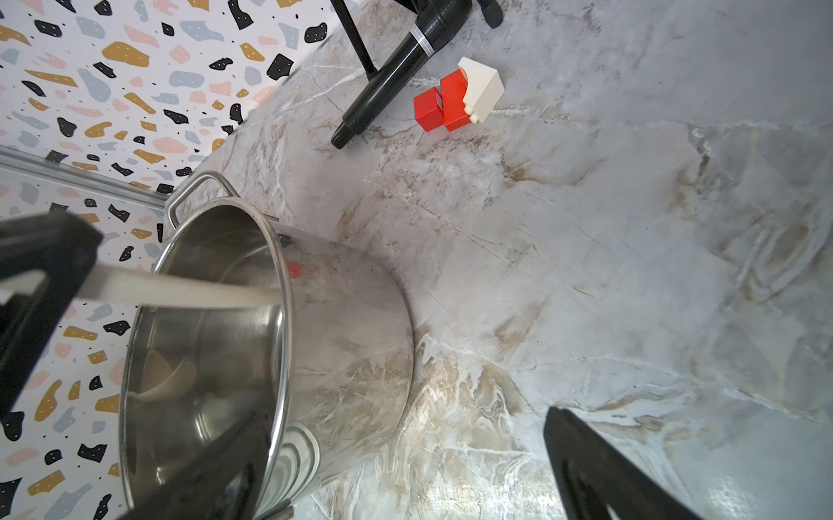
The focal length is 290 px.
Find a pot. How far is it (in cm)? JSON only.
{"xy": [316, 354], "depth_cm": 19.2}
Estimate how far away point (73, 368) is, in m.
0.592
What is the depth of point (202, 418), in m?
0.320
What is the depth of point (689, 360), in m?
0.204
